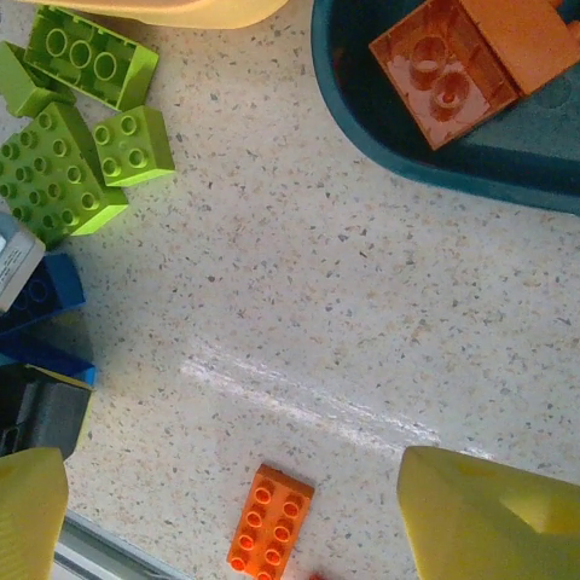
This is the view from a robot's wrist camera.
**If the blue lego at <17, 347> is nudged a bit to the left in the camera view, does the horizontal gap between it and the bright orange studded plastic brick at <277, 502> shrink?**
no

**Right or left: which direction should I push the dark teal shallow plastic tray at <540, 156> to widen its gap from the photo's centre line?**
right

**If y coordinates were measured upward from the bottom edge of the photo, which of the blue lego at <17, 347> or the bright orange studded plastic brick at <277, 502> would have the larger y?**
the blue lego

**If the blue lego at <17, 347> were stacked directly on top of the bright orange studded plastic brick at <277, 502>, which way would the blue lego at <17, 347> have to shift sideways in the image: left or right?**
right

